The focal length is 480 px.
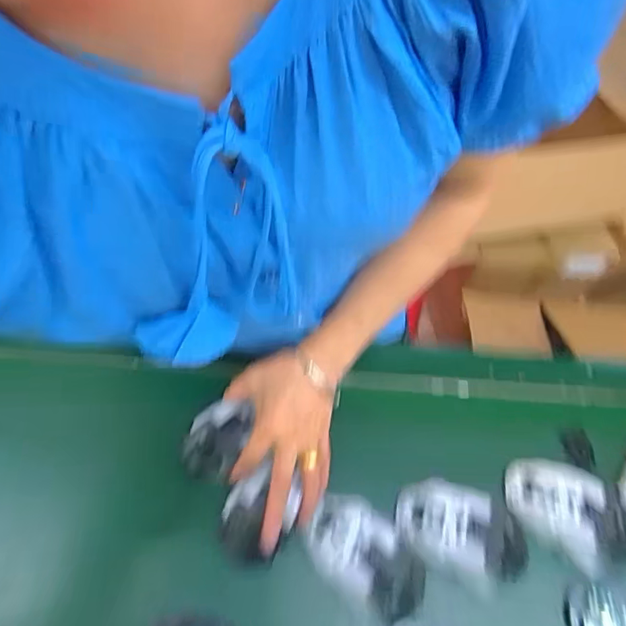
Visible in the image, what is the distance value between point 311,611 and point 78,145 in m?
0.422

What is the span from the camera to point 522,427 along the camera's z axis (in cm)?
57.4

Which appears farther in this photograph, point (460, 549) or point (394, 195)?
point (460, 549)

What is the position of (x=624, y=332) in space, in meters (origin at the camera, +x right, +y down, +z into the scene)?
(0.890, 0.050, 1.393)

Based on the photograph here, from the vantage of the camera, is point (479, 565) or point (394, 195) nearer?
point (394, 195)

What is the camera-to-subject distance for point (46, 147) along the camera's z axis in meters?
0.169

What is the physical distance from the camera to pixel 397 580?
43.2 cm

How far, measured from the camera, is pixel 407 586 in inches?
17.21

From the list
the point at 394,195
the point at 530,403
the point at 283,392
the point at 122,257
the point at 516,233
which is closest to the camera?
the point at 122,257

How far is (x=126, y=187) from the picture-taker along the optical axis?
0.192 meters

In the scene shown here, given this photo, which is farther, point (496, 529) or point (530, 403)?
point (530, 403)

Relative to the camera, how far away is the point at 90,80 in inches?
6.35

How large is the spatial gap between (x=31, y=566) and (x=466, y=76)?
0.548 m

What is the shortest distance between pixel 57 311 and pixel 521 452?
0.517m

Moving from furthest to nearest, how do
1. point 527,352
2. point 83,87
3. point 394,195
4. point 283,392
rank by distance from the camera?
point 527,352
point 283,392
point 394,195
point 83,87

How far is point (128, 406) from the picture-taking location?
58.4 centimetres

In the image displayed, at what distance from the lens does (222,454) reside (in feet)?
1.514

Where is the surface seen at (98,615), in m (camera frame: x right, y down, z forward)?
(-0.202, 0.281, 0.472)

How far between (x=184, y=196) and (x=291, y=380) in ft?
0.852

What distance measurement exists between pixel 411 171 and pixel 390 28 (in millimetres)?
74

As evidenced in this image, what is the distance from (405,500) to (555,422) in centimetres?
19.8

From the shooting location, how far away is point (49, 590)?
0.467m

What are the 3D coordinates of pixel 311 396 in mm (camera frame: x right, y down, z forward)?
(-3, 73, 435)
